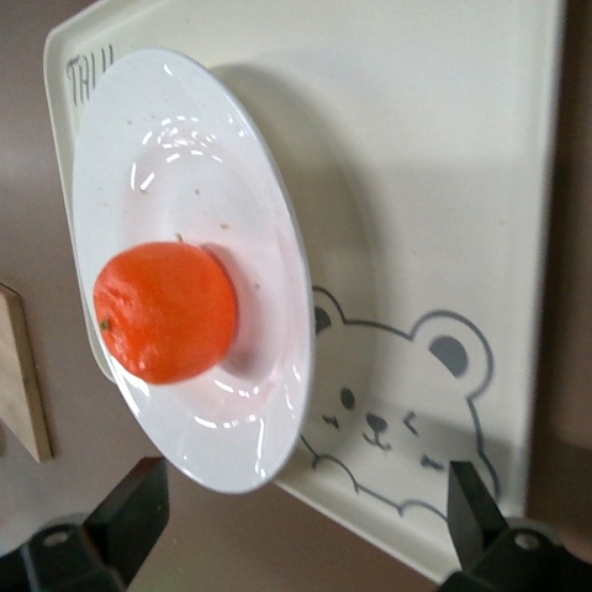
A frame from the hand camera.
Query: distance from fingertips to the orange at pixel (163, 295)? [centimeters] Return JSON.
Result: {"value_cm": 10.9}
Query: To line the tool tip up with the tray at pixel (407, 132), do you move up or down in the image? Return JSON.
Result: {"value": "up"}
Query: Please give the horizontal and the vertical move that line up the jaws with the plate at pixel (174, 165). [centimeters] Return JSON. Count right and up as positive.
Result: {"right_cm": -7.8, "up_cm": 11.9}
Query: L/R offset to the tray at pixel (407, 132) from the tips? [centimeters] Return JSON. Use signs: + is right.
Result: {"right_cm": 3.5}
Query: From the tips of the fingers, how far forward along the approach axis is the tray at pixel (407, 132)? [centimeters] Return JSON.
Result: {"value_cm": 2.5}
